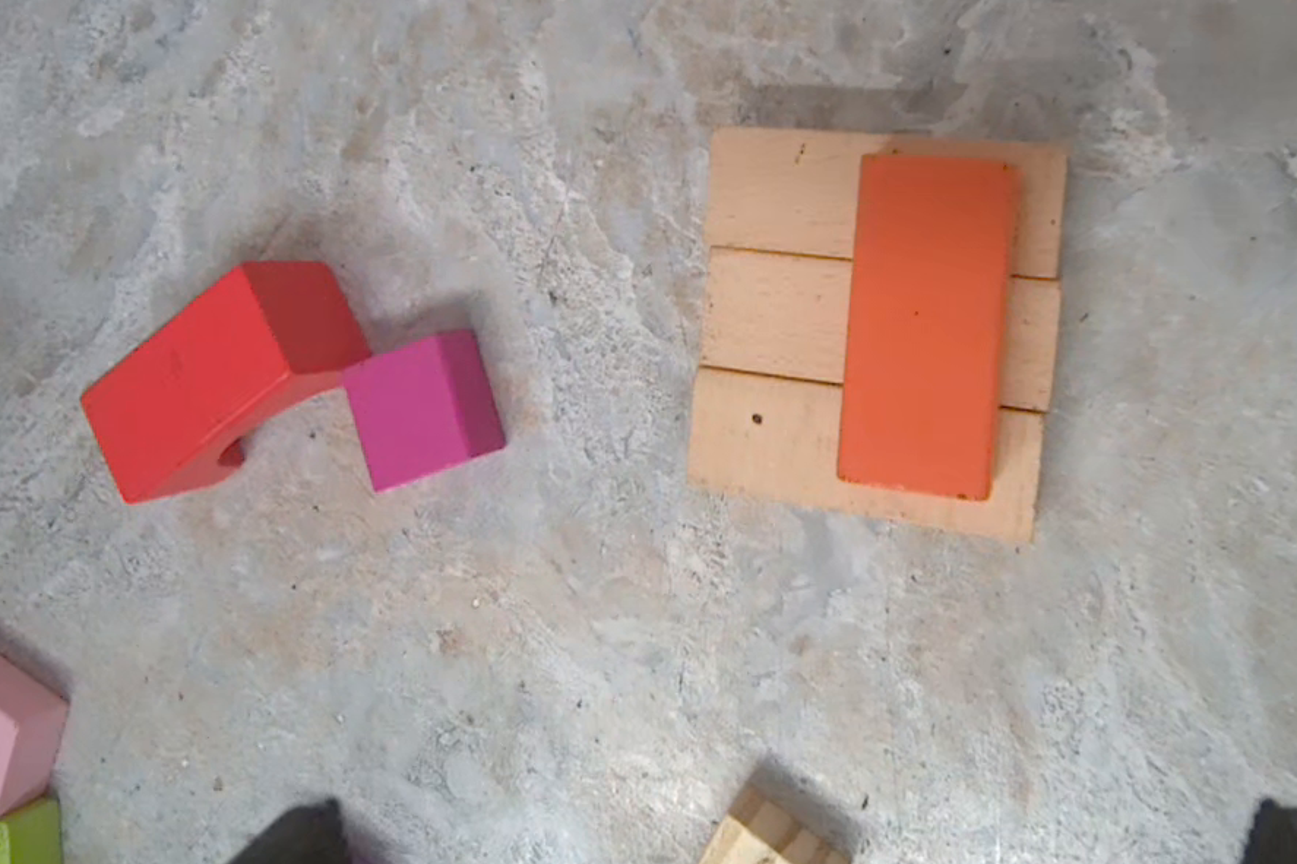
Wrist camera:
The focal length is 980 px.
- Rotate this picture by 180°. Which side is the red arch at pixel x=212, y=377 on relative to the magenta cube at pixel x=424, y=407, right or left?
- Right
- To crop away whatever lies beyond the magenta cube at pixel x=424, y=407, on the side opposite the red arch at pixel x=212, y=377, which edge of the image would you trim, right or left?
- Right
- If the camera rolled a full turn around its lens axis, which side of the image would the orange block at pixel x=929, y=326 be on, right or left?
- Right
